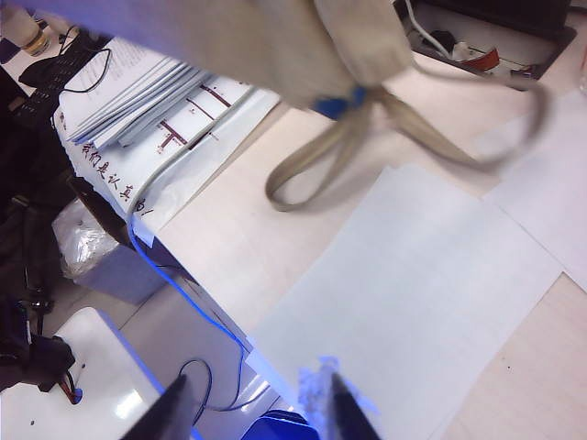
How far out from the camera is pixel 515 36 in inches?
22.70

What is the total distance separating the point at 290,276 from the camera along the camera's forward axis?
0.52 m

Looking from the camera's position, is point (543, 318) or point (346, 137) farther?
point (346, 137)

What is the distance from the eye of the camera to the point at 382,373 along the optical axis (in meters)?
0.43

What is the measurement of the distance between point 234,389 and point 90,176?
2.730 feet

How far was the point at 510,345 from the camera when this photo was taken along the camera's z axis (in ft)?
1.33

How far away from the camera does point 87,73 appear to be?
75.1 centimetres

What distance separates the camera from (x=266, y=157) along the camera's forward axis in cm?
61.3

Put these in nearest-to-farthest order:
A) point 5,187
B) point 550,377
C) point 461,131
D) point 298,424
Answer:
1. point 550,377
2. point 461,131
3. point 298,424
4. point 5,187

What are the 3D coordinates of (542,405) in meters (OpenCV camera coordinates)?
(0.219, 0.168, 0.375)

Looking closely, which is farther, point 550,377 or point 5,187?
point 5,187

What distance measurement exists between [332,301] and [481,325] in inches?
6.21

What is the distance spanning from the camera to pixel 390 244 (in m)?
0.49

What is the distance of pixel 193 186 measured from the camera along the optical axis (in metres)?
0.64

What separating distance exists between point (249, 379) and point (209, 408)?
0.498 ft

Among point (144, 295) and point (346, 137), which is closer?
point (346, 137)

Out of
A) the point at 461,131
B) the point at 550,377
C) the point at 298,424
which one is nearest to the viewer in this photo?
the point at 550,377

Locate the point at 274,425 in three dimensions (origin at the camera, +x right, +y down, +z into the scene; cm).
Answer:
(-6.4, 55.1, 111.4)

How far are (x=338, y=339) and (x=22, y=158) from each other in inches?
57.50

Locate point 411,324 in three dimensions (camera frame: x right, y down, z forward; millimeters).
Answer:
(119, 113, 443)

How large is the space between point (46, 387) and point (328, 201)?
461mm

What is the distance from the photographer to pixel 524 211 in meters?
0.45

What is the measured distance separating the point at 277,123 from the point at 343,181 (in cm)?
15.8
